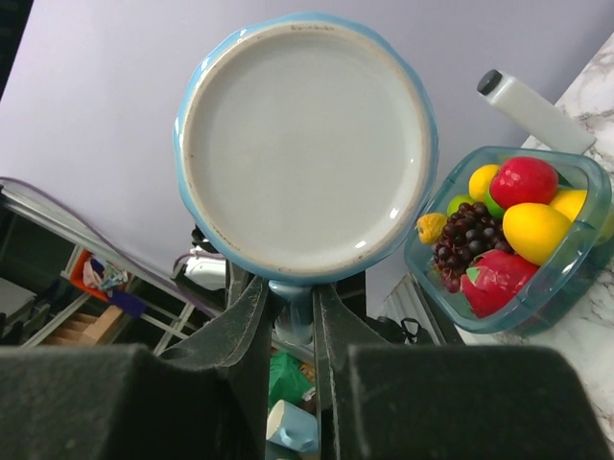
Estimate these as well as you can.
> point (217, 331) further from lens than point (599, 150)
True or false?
False.
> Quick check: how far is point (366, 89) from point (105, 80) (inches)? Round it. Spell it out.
Thirty-one inches.
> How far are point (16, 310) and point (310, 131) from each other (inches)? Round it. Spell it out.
One hundred twenty-five inches.
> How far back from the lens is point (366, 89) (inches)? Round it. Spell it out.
Four inches.
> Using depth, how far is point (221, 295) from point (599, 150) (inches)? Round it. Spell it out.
Twenty-three inches.
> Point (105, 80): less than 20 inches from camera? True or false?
False.
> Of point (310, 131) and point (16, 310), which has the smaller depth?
Point (310, 131).
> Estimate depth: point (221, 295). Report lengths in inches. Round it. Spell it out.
Twenty-two inches.
